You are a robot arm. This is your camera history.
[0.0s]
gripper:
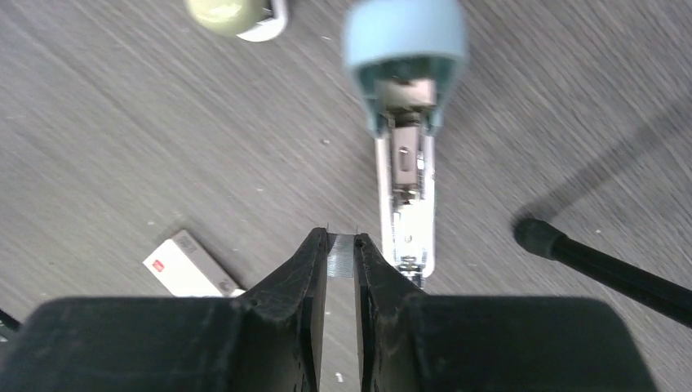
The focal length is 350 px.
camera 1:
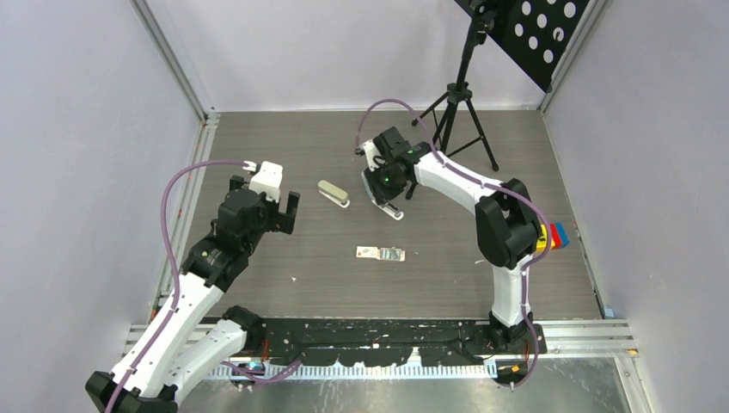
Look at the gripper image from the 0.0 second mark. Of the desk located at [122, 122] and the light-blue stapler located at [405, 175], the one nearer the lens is the light-blue stapler.
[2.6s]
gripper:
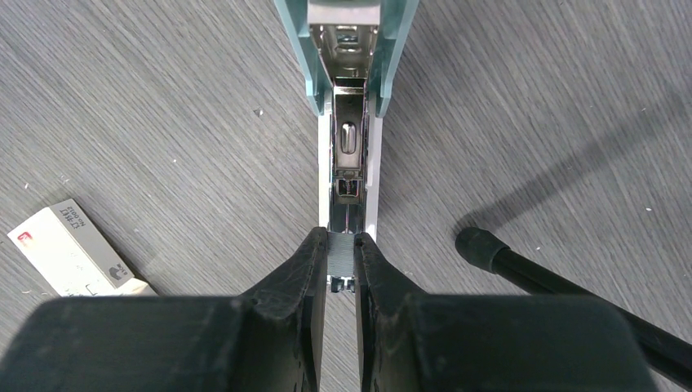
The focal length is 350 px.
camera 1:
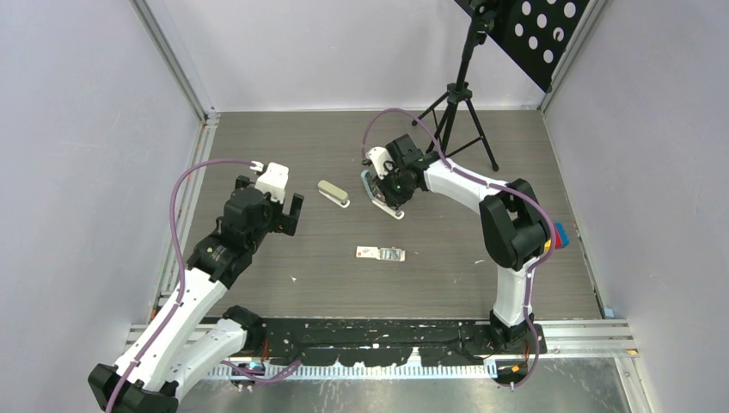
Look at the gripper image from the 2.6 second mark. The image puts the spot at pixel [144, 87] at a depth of seventeen centimetres.
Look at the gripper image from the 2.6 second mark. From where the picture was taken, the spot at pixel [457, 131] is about seventeen centimetres away.
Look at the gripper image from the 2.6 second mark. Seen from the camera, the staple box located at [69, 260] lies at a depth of eighteen centimetres.
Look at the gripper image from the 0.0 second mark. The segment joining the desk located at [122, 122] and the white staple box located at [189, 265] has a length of ten centimetres.
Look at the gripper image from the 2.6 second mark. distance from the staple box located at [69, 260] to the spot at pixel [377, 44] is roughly nineteen centimetres
